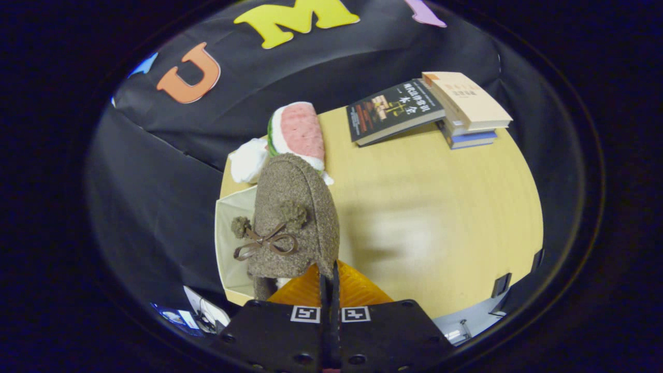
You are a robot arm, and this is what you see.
Q1. Report the depth value at the dark book at (393,112). Answer in m.
A1. 0.382

Q2. Report the depth value at the pale beige storage box at (228,233). Answer in m.
A2. 0.351

Q3. Report the depth value at the spot at pixel (293,95). Answer in m.
A3. 0.572

Q4. Report the depth value at the watermelon-slice plush at (298,129). Answer in m.
A4. 0.403

